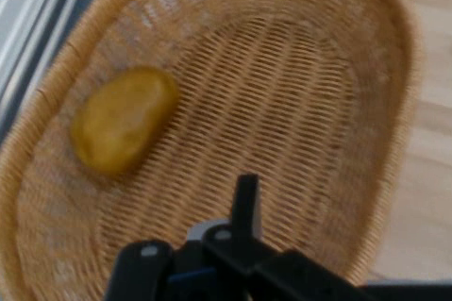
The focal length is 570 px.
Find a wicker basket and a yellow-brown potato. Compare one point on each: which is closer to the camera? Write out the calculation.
Wicker basket: at (284, 35), depth ≈ 50.0 cm
Yellow-brown potato: at (123, 117), depth ≈ 42.0 cm
Depths: 42.0 < 50.0
Answer: yellow-brown potato
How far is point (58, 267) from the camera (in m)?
0.40
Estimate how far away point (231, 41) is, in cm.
50.5
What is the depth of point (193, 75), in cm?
49.1
